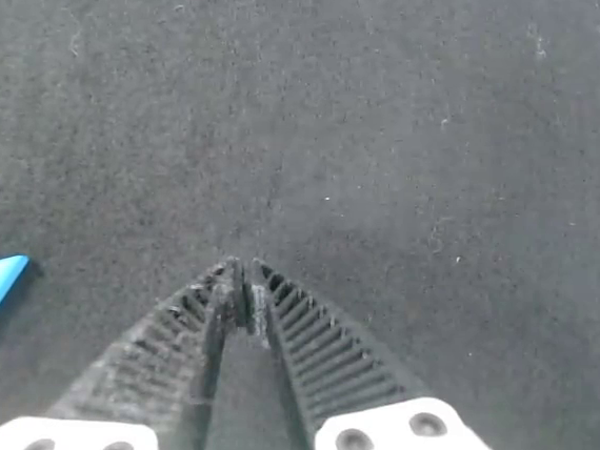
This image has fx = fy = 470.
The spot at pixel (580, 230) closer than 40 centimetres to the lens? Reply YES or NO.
YES
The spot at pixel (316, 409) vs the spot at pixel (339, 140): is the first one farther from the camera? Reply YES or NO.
NO
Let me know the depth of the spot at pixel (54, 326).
approx. 14.2 centimetres
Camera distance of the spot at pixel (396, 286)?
approx. 15.9 centimetres
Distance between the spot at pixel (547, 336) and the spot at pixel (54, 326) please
approx. 16.0 centimetres
